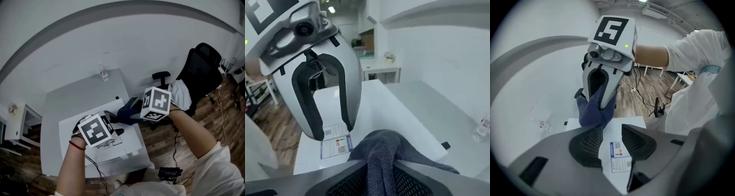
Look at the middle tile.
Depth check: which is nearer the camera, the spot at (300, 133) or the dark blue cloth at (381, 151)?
The dark blue cloth at (381, 151)
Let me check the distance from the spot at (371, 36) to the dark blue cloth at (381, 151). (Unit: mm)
4165 mm
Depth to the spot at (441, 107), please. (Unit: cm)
68.7 cm
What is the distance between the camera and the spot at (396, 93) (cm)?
92.5 cm
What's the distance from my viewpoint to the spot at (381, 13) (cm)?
173.3 cm
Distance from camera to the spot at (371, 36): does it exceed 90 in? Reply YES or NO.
YES
